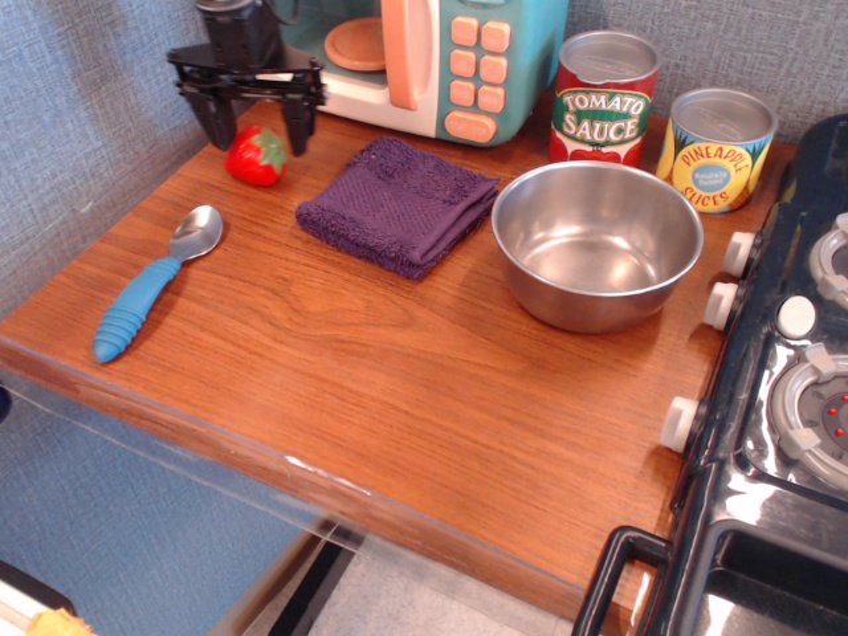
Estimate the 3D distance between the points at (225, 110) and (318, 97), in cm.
7.7
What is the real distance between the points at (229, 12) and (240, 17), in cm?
1.0
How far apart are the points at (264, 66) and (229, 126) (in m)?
0.072
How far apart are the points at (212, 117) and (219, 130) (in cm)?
1.3
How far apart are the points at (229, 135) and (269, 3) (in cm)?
9.9
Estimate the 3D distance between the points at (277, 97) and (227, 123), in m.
0.055
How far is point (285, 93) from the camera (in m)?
0.508
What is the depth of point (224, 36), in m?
0.479
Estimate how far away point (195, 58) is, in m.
0.506
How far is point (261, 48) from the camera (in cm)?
49.3
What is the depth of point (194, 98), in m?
0.517
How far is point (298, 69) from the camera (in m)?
0.493
